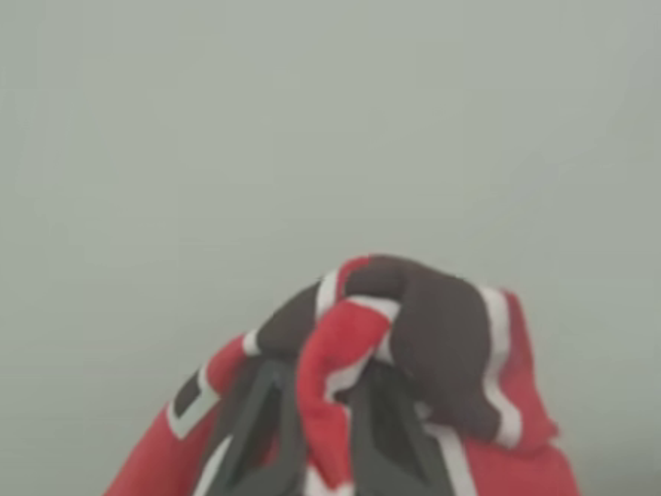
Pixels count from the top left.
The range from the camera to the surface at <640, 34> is 55.9 cm.
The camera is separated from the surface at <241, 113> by 46.4 cm.
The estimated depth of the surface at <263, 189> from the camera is 48.2 cm.
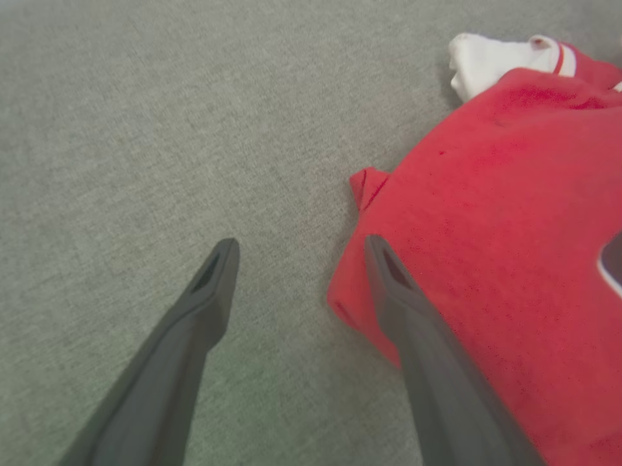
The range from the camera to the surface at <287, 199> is 14.5 cm.
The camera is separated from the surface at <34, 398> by 11.2 cm.
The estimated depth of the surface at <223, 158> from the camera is 15.0 cm.
